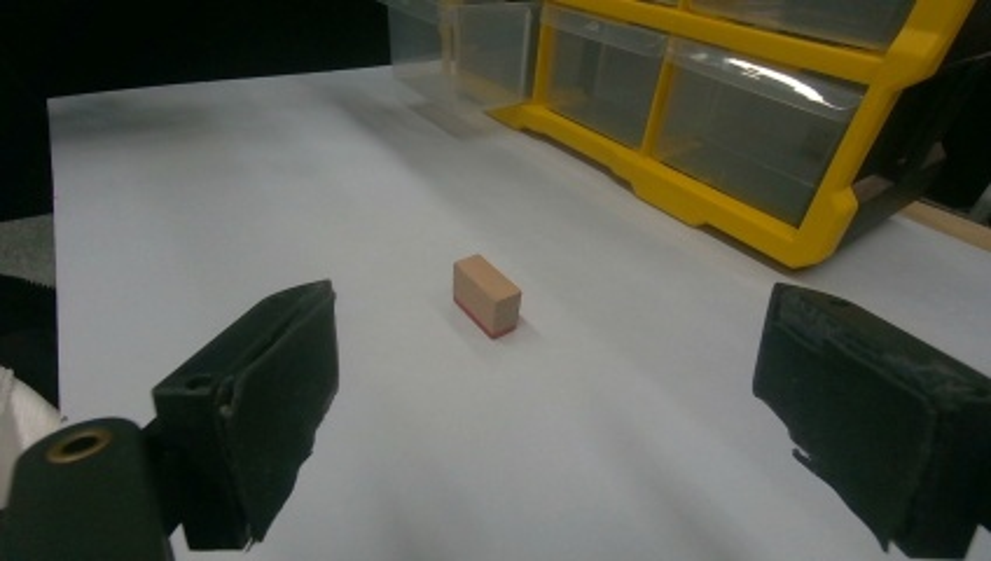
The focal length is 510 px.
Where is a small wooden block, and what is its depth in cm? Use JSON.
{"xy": [487, 293], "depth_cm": 22.8}
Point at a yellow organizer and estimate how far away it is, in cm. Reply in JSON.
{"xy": [735, 134], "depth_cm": 30.4}
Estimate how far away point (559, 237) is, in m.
0.313
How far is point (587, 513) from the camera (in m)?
0.174
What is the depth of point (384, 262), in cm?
28.2
